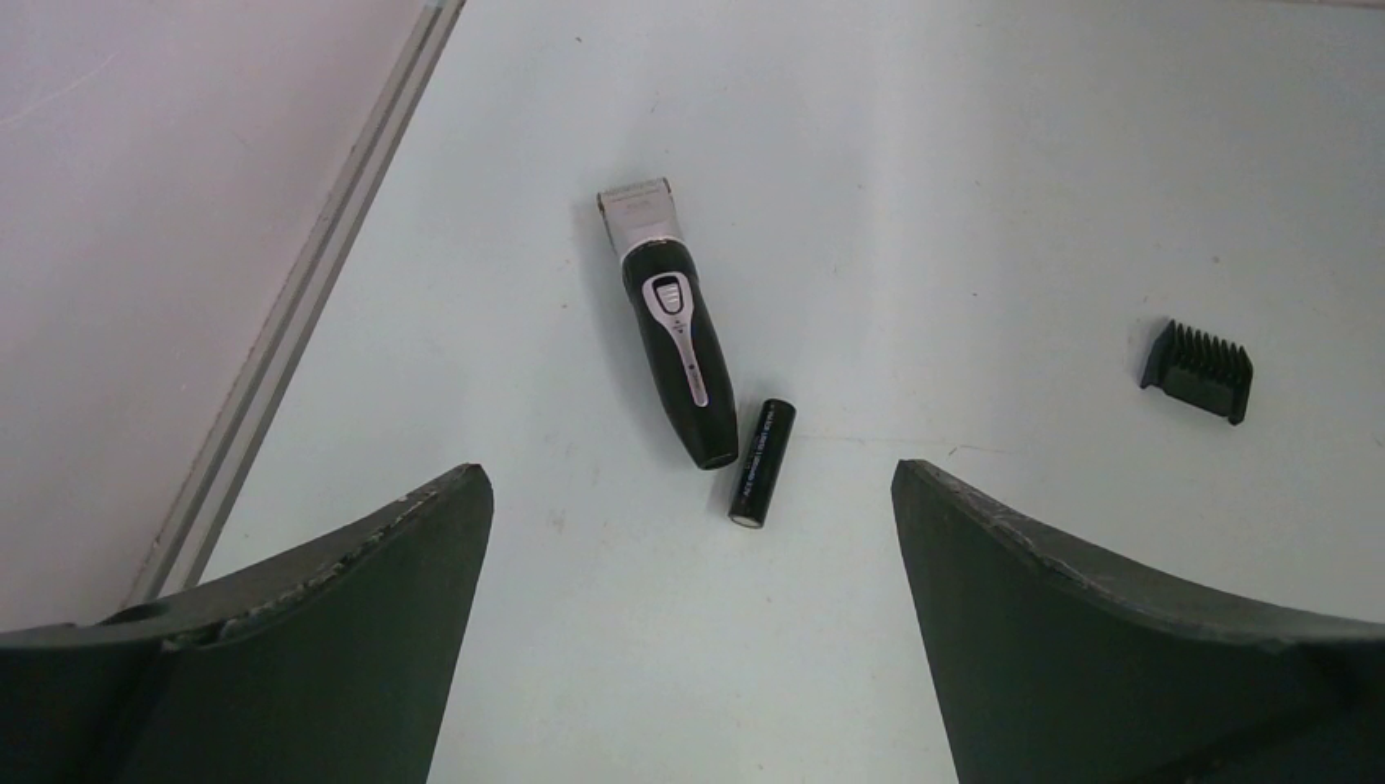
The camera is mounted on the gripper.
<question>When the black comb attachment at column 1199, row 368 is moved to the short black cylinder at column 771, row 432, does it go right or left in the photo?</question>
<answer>left</answer>
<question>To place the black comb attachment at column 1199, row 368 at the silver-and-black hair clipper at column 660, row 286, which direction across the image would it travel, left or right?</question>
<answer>left</answer>
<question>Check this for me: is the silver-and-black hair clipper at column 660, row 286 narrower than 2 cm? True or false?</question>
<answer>false</answer>
